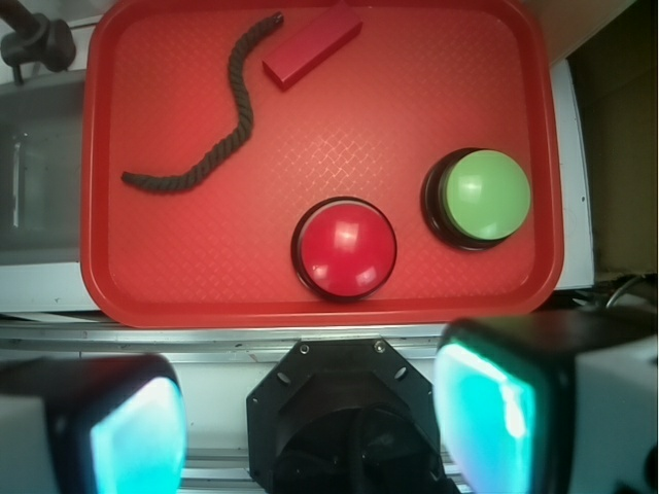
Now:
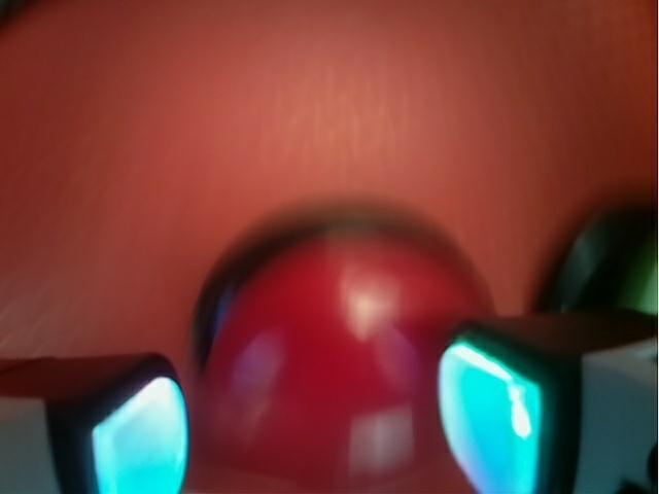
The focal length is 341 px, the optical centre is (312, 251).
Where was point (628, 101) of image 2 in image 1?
[439, 107]
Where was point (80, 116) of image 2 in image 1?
[236, 191]
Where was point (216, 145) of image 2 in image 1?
[284, 186]
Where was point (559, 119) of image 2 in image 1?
[407, 130]
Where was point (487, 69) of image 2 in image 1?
[370, 124]
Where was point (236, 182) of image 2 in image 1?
[295, 196]
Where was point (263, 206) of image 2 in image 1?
[306, 201]
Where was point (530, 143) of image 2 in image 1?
[397, 144]
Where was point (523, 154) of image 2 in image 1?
[396, 150]
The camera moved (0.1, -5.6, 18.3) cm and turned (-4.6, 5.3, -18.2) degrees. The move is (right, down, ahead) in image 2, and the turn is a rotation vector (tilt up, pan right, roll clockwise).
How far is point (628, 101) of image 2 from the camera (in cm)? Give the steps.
In image 1: (439, 107)
Lens distortion: too large to triangulate
Depth ~ 11.8 cm
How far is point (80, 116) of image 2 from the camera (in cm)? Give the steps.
In image 1: (236, 191)
Lens distortion: too large to triangulate
Depth ~ 9.7 cm
